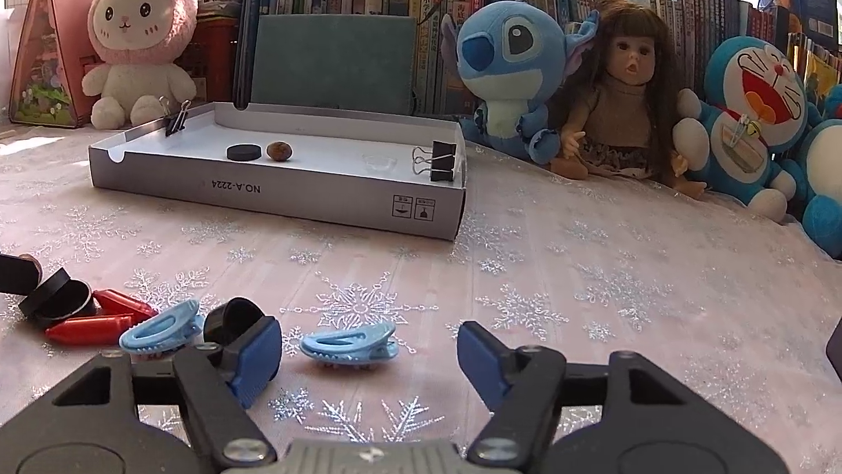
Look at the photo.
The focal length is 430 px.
Which is the more faraway one, the black binder clip at (437, 162) or the pink rabbit plush?
Answer: the pink rabbit plush
What distance separates the doll at (621, 97) from the camera? Round it.
Answer: 18 inches
